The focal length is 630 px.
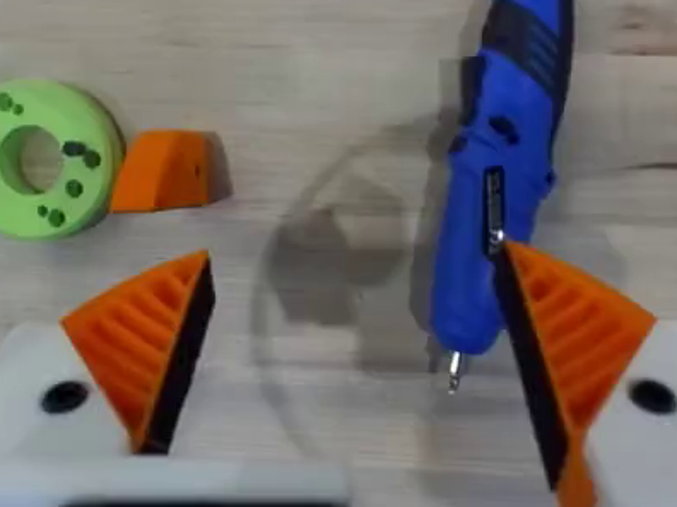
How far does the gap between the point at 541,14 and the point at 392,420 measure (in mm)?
233

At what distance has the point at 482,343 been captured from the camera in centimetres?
31.7

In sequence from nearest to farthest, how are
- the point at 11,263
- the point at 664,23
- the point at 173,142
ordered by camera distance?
the point at 173,142 < the point at 664,23 < the point at 11,263

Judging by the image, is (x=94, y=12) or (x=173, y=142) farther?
(x=94, y=12)

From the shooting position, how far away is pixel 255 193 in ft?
1.162

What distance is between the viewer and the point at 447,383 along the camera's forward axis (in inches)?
14.19

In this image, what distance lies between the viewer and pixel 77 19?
34.9 centimetres

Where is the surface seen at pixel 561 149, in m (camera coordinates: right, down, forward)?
(0.122, -0.057, 0.340)

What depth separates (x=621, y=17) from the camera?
33.0 centimetres

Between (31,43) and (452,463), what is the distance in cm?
34.1

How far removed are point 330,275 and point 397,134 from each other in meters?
0.088

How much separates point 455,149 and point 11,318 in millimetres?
276

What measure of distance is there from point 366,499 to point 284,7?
11.26 inches

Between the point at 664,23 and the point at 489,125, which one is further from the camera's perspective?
the point at 664,23

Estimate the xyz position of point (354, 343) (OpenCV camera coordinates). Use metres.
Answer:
(0.009, 0.052, 0.361)

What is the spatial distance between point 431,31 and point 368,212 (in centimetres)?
10.5

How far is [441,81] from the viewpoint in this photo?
340 millimetres

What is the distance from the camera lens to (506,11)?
0.303m

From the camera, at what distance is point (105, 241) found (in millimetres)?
363

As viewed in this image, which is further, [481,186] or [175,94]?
[175,94]

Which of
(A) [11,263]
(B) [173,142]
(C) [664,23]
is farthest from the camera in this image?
(A) [11,263]

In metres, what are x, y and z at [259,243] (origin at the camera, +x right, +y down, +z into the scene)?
(-0.045, -0.006, 0.357)

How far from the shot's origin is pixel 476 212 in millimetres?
306
